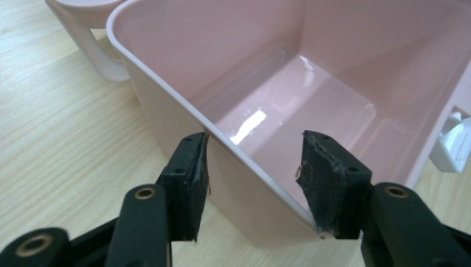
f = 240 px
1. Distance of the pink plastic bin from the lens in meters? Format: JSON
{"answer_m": 0.254}
